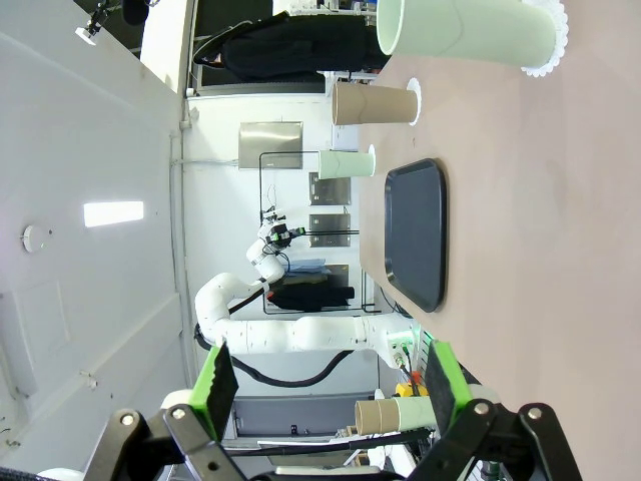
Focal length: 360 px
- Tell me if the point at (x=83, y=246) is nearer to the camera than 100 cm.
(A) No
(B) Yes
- (A)
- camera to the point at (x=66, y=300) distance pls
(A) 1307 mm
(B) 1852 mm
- (B)
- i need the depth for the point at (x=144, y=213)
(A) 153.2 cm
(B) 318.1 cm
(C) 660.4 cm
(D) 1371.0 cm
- (B)
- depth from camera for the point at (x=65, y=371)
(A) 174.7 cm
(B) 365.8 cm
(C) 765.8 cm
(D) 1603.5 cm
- (A)
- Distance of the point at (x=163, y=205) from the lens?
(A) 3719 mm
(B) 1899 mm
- (A)
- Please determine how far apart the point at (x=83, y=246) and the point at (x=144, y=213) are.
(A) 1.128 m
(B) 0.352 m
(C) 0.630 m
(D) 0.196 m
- (A)
